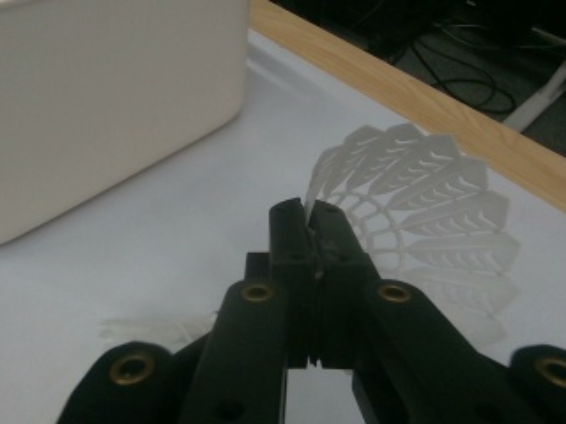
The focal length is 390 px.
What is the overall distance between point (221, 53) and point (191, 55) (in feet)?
0.089

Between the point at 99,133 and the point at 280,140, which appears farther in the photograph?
the point at 280,140

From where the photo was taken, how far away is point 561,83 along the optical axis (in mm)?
1379

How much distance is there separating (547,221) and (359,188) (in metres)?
0.217

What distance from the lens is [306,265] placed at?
0.265 ft

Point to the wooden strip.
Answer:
(457, 133)

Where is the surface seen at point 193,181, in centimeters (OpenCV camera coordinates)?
(-6.9, -2.4, 29.4)

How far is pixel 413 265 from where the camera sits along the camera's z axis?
167mm

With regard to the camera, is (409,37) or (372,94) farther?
(409,37)

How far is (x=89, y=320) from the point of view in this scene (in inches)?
8.80

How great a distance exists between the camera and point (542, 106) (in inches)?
54.59

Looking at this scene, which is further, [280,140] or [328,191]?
[280,140]

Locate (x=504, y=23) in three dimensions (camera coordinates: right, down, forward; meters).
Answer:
(0.805, -0.685, 1.426)

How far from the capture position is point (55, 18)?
0.560ft

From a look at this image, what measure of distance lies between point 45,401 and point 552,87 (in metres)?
1.696

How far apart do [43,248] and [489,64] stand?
1770 mm

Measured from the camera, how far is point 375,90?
1.375 feet

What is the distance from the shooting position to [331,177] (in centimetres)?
16.5
